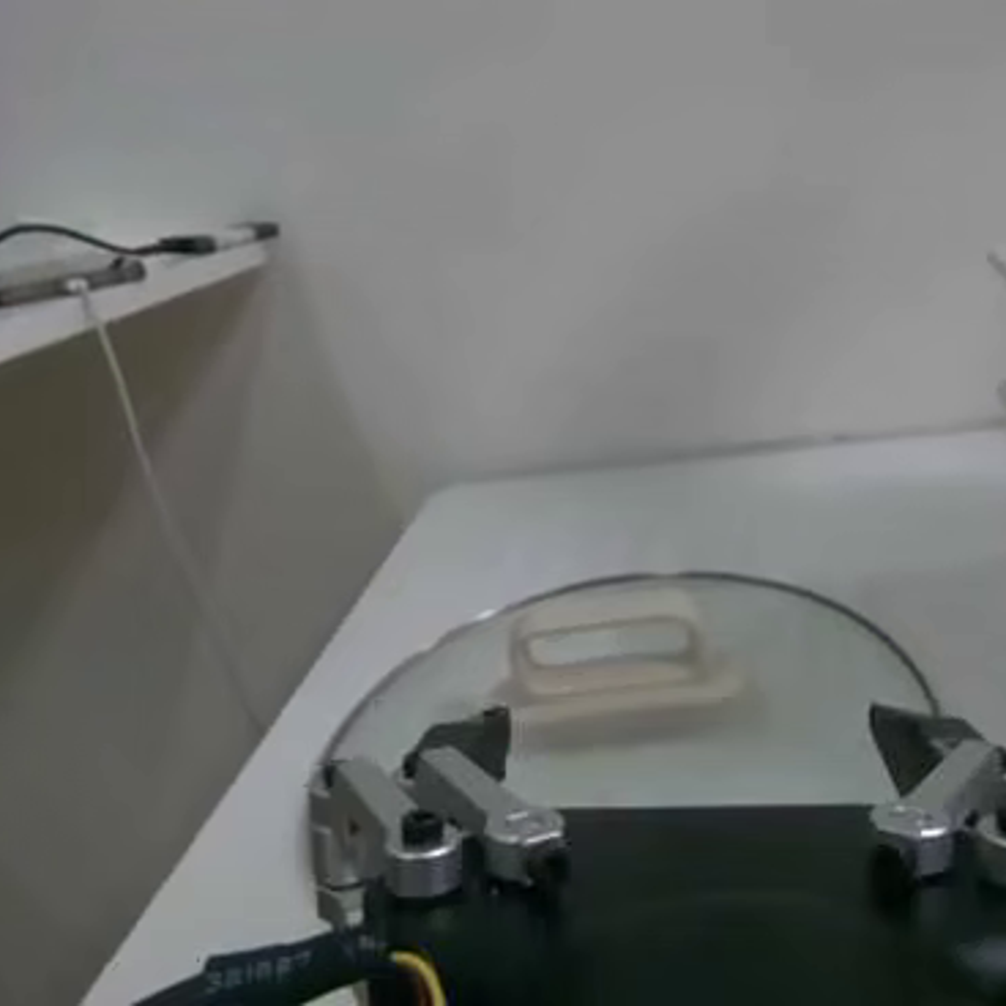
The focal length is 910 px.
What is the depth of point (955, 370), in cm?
68.0
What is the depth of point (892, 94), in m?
0.607
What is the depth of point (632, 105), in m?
0.624
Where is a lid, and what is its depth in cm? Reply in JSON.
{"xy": [687, 687], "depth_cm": 39.7}
